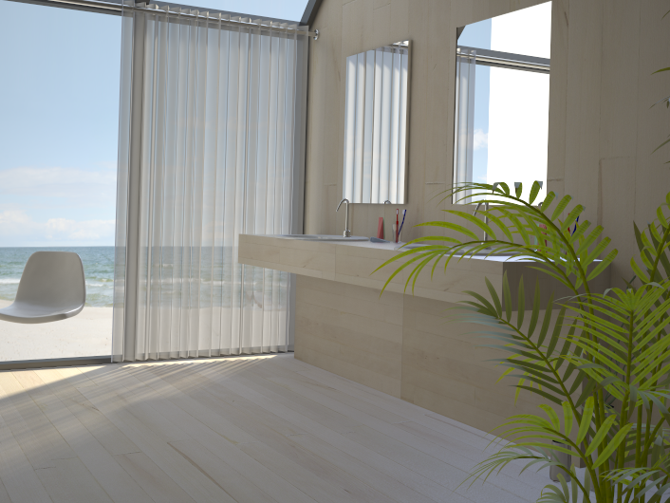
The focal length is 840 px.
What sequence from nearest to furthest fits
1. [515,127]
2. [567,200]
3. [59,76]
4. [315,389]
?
[567,200]
[515,127]
[315,389]
[59,76]

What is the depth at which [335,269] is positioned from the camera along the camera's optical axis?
4.02m

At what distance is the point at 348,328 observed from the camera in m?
4.71

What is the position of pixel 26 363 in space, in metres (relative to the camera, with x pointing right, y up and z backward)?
(-1.72, -0.62, -4.69)

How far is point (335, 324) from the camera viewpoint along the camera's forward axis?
4837 mm

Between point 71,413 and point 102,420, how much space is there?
20cm

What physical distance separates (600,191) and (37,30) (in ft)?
42.6

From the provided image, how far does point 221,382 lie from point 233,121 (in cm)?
161

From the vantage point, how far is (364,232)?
189 inches

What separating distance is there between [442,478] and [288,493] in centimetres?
57

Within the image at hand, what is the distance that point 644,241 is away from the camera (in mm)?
1560

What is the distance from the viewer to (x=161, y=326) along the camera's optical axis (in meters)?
4.98

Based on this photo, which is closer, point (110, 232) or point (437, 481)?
point (437, 481)

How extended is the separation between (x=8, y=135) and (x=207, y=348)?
10489 mm

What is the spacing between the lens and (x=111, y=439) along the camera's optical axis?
3.37 meters

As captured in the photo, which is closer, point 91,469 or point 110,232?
point 91,469

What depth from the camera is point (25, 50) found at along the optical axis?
1409 cm

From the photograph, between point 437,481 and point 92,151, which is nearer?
point 437,481

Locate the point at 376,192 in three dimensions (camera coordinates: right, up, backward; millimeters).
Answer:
(229, 331, -4659)

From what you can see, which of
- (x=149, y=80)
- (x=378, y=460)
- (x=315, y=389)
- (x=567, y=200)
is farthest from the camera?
(x=149, y=80)

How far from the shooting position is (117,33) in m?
14.6

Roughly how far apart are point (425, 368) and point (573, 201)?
1145mm

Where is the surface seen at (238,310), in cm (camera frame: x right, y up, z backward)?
(-59, -36, -517)
